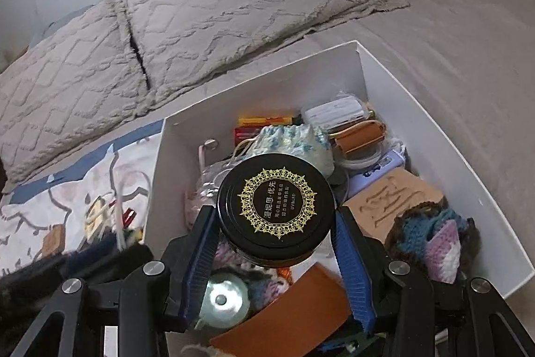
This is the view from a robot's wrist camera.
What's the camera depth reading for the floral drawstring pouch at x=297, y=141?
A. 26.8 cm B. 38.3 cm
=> A. 26.8 cm
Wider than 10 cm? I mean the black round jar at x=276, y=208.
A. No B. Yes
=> A. No
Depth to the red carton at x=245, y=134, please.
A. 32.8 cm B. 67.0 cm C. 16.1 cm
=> A. 32.8 cm
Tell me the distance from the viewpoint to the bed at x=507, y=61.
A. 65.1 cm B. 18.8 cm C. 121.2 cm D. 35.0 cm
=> D. 35.0 cm
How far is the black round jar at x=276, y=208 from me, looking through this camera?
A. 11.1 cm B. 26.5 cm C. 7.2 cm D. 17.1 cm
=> A. 11.1 cm
